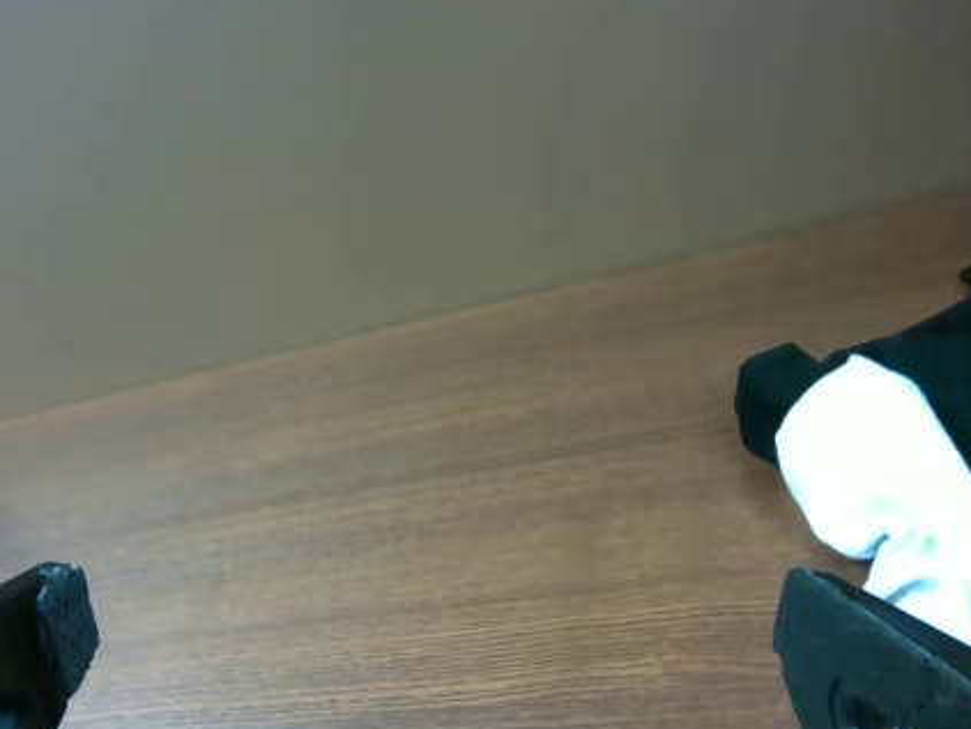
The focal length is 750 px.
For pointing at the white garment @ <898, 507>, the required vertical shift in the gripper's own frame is down.
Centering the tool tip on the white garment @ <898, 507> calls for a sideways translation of 6.9in to the right.
